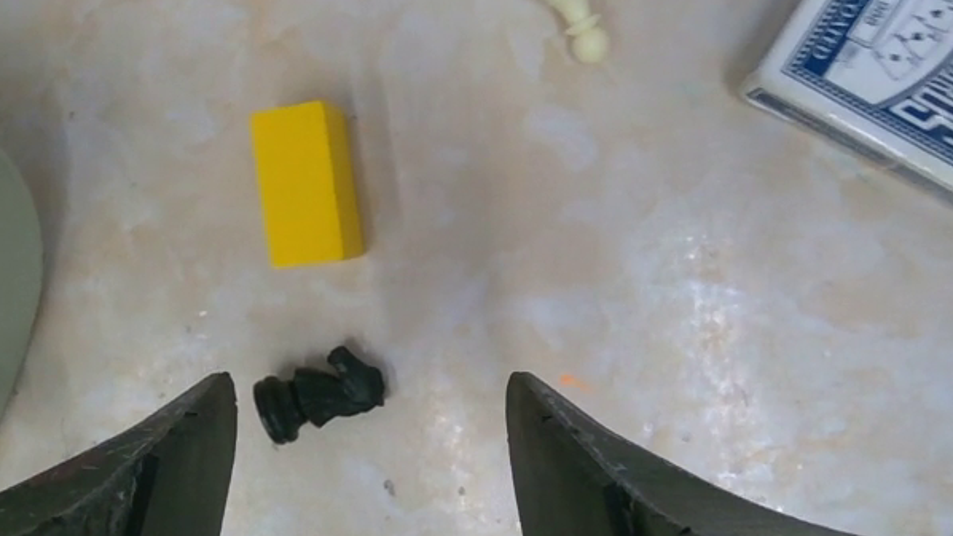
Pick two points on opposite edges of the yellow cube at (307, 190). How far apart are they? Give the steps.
Physical size ≈ 4.9 cm
Edges: (295, 106), (318, 262)
Size in the image = √((318 − 295)² + (262 − 106)²) = 158 px
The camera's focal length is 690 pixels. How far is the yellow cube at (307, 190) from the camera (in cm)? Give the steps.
Distance from the camera = focal length × physical size ÷ size in the image = 690 × 4.9 ÷ 158 = 21.4 cm
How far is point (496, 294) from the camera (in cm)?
23.1
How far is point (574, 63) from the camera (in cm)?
21.8
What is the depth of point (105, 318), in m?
0.263
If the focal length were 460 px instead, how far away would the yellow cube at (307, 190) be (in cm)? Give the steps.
Distance from the camera = focal length × physical size ÷ size in the image = 460 × 4.9 ÷ 158 = 14.3 cm
